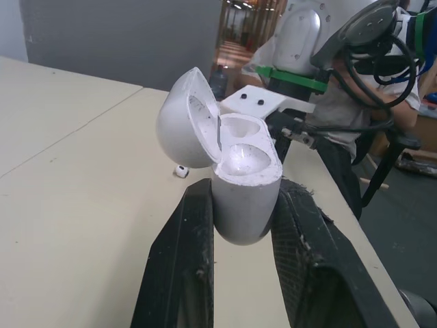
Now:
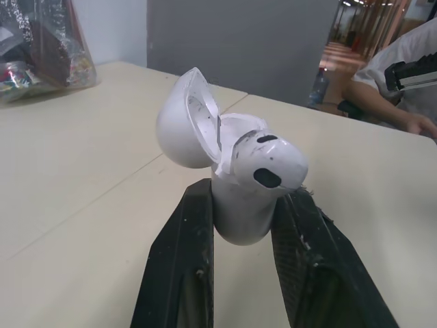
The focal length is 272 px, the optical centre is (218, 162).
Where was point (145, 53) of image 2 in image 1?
[25, 46]
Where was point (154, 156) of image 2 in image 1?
[43, 147]
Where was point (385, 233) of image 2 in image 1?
hidden
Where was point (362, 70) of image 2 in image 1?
[247, 64]
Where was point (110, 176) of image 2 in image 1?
out of view
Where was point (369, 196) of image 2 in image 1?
hidden
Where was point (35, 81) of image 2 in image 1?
out of view
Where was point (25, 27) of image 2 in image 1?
out of view
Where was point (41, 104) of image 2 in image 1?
out of view
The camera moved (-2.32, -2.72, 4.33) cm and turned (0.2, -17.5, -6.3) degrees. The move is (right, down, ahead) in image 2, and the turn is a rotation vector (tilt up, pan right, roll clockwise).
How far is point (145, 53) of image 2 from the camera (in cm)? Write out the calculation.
Same point in image 1: (25, 46)
Lens distortion: small
Without the rotation = (25, 46) rotated by (-0.2, 17.5, 6.3) degrees = (142, 50)
Disparity in x = 142 - 145 = -3 px, too small to triangulate
Depth by eye ≈ 81.5 cm
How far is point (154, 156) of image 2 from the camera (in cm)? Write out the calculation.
Same point in image 1: (43, 147)
Lens distortion: small
Without the rotation = (43, 147) rotated by (-0.2, 17.5, 6.3) degrees = (146, 137)
Disparity in y = 137 - 156 = -19 px
Pixels from centre = 137 - 162 = -25 px
Depth = (focal length × move down - pixels from centre × move ahead) / disparity = (272 × (-2.72) - (-25) × 4.33) / (-19) = (-739.84 - (-108.25)) / (-19) = -631.59 / (-19) = 33.2 cm
